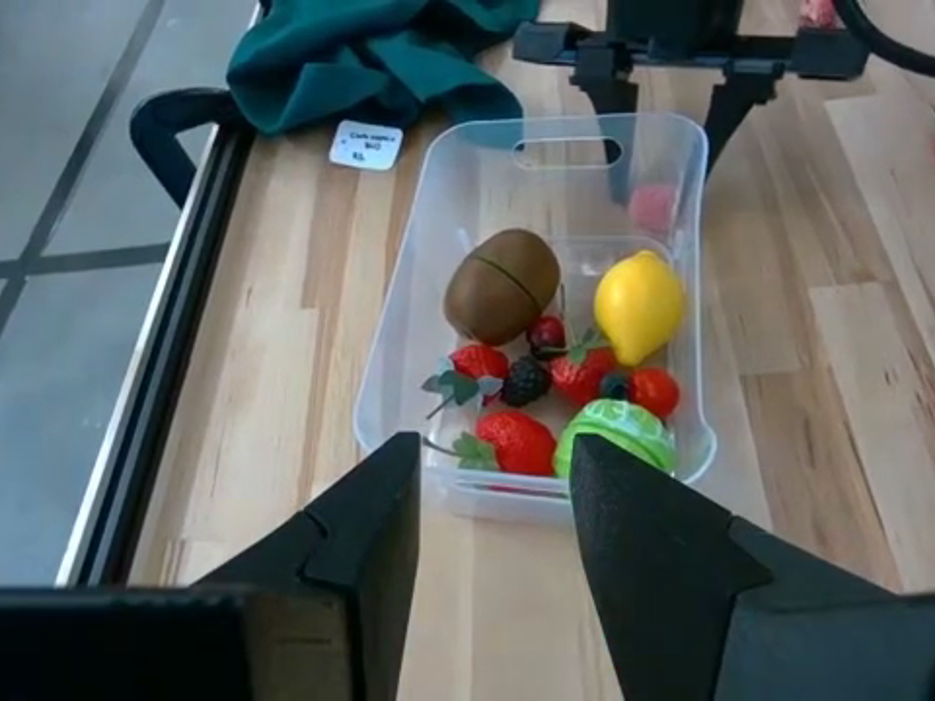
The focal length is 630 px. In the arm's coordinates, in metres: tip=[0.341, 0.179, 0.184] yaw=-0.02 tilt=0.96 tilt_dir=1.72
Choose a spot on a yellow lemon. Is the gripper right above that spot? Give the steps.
Yellow lemon: pixel (637, 308)
Going straight down, the gripper lands at: (584, 650)
Offset right in the image ≈ 0.043 m
Offset up in the image ≈ 0.139 m
Image right, in the arm's axes = (cos(yaw), sin(yaw)) = (cos(-0.02), sin(-0.02)) = (1.000, -0.020)
Image up, in the arm's axes = (-sin(yaw), cos(yaw)) = (0.020, 1.000)
Move = offset right × image right + offset up × image up = 0.043 × (1.000, -0.020) + 0.139 × (0.020, 1.000) = (0.046, 0.138) m
Goal = tip + move = (0.341, 0.179) + (0.046, 0.138) = (0.387, 0.317) m
Distance to move = √(0.046² + 0.138²) = 0.145 m
Lined up (within 0.02 m)? 0.145 ≥ 0.02, so no
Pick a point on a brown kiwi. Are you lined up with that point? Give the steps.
Brown kiwi: pixel (501, 287)
Going straight down, the gripper lands at: (584, 650)
Offset right in the image ≈ -0.020 m
Offset up in the image ≈ 0.161 m
Image right, in the arm's axes = (cos(yaw), sin(yaw)) = (cos(-0.02), sin(-0.02)) = (1.000, -0.020)
Image up, in the arm's axes = (-sin(yaw), cos(yaw)) = (0.020, 1.000)
Move = offset right × image right + offset up × image up = -0.020 × (1.000, -0.020) + 0.161 × (0.020, 1.000) = (-0.017, 0.161) m
Goal = tip + move = (0.341, 0.179) + (-0.017, 0.161) = (0.324, 0.340) m
Distance to move = √((-0.017)² + 0.161²) = 0.162 m
Lined up (within 0.02 m)? 0.162 ≥ 0.02, so no
